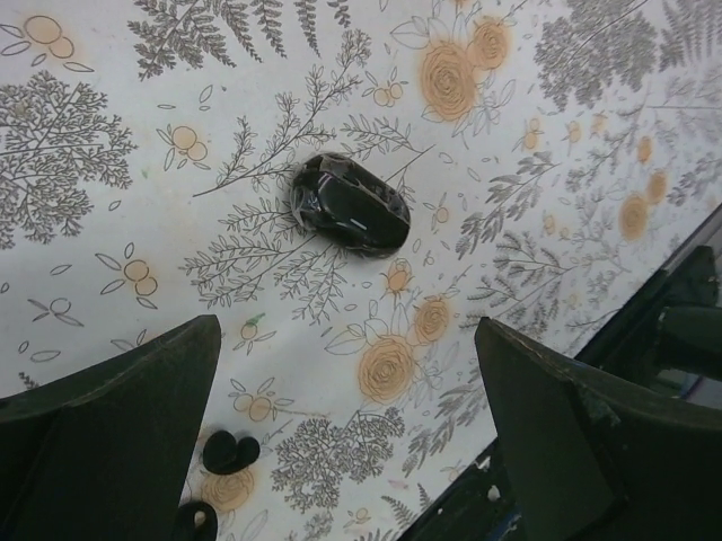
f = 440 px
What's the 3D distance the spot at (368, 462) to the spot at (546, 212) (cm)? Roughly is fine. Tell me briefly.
~21 cm
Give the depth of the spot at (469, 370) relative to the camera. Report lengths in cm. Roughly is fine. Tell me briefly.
30 cm from the camera.
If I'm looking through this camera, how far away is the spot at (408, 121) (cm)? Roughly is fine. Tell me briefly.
Maybe 25 cm.
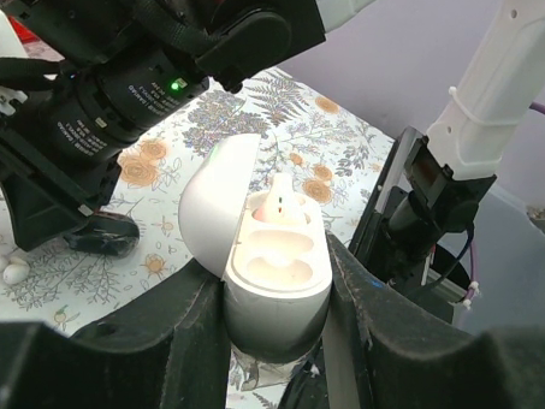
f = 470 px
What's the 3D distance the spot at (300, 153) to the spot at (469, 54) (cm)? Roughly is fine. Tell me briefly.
~32 cm
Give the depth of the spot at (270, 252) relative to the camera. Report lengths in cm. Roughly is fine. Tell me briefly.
11 cm from the camera.
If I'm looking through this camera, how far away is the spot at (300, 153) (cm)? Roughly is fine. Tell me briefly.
Maybe 63 cm.
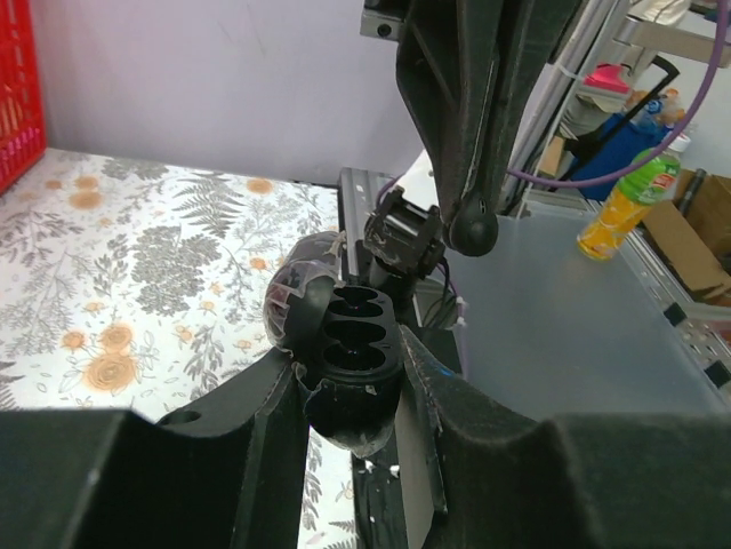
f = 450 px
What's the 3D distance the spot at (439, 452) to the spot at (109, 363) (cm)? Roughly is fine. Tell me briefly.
~47 cm
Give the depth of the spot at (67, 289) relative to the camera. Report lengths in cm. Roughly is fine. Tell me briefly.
49 cm from the camera.
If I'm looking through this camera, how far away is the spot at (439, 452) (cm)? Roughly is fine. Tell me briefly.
Maybe 4 cm.
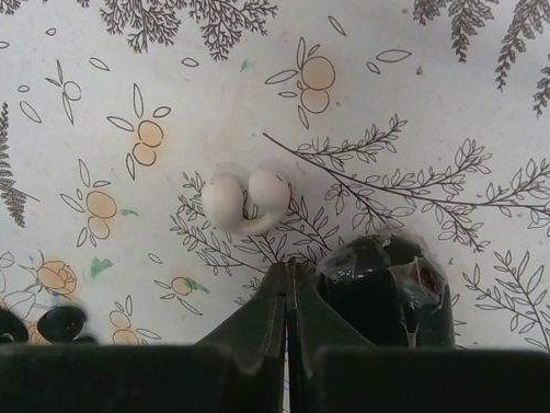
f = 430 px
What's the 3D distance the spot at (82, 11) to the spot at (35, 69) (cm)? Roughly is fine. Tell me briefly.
~3 cm
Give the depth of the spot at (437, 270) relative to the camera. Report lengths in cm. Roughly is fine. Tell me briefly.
12 cm from the camera.
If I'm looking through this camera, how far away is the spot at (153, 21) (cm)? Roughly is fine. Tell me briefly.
Maybe 14 cm.
